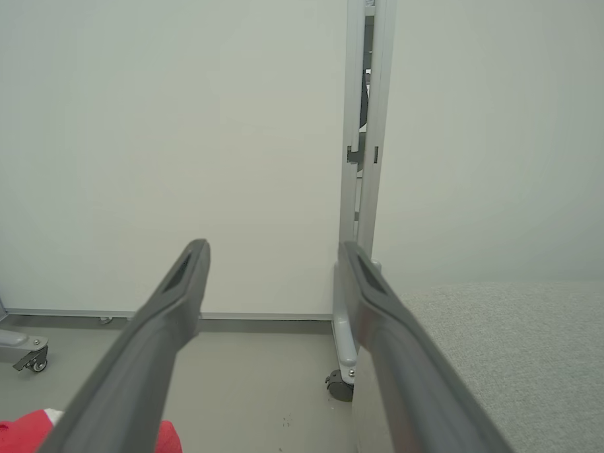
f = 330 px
(1) Tell me the depth offset from the seat at 533,356 to the spot at 58,27.
[1] 28.9 cm
[2] 105.6 cm
[3] 55.3 cm
Solution: 1
(2) Which is nearer to the camera, would you say: the spot at 436,364 or the spot at 565,409?
[1] the spot at 436,364
[2] the spot at 565,409
Solution: 1
(3) What distance is the spot at 230,304 from the camera at?
[1] 88.0 cm
[2] 152.9 cm
Solution: 1
(4) Checking: how far is the spot at 20,144 from my camera right now?
[1] 145.5 cm
[2] 297.1 cm
[3] 71.3 cm
Solution: 3
